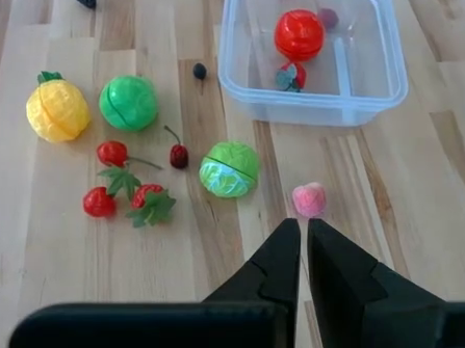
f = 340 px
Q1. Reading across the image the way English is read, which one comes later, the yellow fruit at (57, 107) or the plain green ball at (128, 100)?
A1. the plain green ball

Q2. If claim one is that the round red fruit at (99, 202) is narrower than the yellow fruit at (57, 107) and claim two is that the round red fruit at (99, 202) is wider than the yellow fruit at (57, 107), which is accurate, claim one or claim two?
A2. claim one

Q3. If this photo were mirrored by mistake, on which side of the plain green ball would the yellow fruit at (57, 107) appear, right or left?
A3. right

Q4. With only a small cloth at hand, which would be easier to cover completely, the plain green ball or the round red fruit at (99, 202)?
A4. the round red fruit

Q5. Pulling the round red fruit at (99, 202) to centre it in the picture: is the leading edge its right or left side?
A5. right

